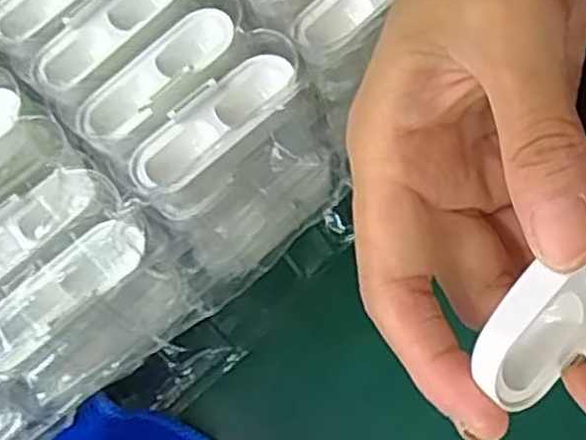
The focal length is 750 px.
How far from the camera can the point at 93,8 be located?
0.313m

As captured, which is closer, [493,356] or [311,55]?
[493,356]

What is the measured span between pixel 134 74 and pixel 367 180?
0.449ft

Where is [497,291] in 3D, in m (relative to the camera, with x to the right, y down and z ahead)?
(0.054, 0.019, 0.193)

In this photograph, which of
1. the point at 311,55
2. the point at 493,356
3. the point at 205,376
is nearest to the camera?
the point at 493,356

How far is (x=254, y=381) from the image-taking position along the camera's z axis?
31.5cm

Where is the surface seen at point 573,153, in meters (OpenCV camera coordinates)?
(0.064, -0.016, 0.164)

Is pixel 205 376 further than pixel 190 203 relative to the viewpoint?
Yes

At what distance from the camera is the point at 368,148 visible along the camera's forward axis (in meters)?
0.189

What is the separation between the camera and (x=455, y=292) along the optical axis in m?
0.194

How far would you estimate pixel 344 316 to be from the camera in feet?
1.042

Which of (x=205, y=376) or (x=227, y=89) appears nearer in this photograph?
(x=227, y=89)

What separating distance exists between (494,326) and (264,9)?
168 mm

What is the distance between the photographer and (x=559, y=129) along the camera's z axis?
0.537 feet

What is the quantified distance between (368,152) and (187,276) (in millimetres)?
110

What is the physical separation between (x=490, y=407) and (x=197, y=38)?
18.5 cm

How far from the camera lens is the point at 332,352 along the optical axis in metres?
0.314

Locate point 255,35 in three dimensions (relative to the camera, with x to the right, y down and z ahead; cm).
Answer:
(-1.1, -6.6, 28.3)

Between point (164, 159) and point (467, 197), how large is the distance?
0.118 m

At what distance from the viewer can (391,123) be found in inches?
7.32

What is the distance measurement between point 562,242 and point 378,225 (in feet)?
0.152

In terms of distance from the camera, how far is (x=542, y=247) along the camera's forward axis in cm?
16.4

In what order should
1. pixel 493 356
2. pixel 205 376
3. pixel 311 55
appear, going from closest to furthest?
pixel 493 356, pixel 311 55, pixel 205 376
